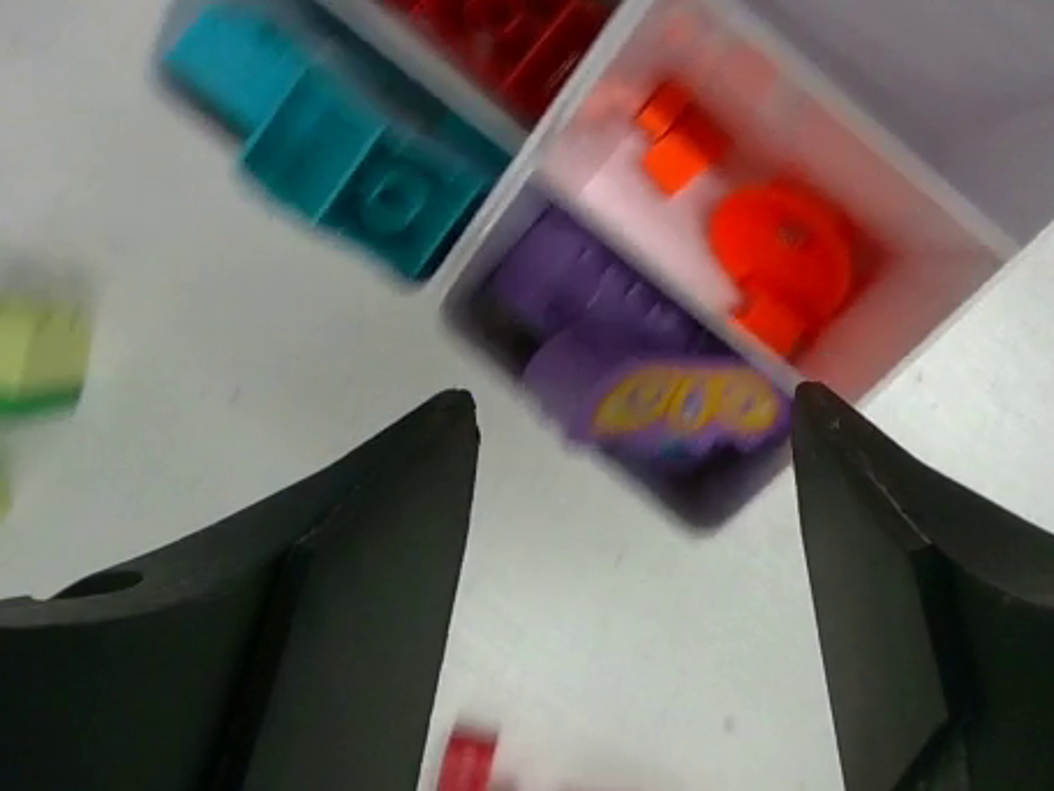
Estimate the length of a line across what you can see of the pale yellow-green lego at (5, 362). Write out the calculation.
True span ≈ 3.5 cm
Edge pixels: (5, 297), (5, 410)
Apparent span = 410 - 297 = 113 px
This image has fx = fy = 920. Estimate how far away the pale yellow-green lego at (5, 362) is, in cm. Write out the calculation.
Depth = focal length · true span / apparent span = 920 · 3.5 / 113 = 28.5 cm
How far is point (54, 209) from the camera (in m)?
0.296
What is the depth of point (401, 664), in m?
0.105
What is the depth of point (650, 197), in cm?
29.5
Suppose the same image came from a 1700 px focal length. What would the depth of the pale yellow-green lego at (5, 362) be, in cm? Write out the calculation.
Depth = focal length · true span / apparent span = 1700 · 3.5 / 113 = 52.7 cm
